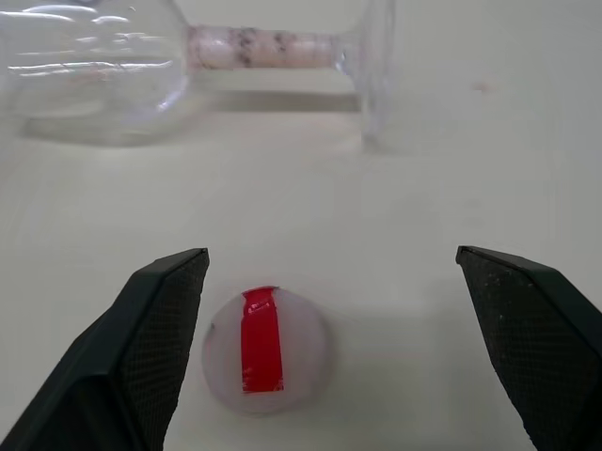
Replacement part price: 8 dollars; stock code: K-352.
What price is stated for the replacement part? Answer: 8 dollars
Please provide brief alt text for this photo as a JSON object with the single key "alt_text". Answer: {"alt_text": "A round whitish object with a red strip and a clear stemmed object lying on its side, on a pale surface between two dark gripper fingers."}
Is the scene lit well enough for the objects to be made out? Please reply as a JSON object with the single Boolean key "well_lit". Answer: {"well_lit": true}
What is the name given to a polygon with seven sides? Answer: A heptagon
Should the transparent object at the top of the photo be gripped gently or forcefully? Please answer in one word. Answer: Gently
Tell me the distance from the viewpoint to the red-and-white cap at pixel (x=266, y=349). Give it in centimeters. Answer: around 10.3 centimeters
